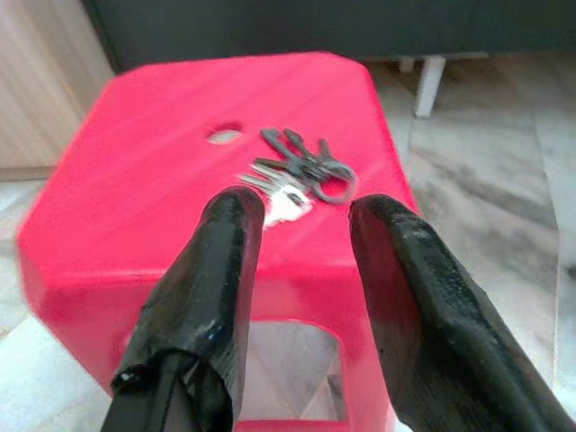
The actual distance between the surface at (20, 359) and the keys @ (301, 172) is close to 28.0 in.
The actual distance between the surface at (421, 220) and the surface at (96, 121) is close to 13.7 in.
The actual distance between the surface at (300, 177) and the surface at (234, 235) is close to 7.3 in.
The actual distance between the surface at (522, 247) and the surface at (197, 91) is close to 29.7 in.
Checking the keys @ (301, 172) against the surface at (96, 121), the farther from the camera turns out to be the surface at (96, 121).
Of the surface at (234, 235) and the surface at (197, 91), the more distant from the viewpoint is the surface at (197, 91).
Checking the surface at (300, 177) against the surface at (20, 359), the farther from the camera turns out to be the surface at (20, 359).
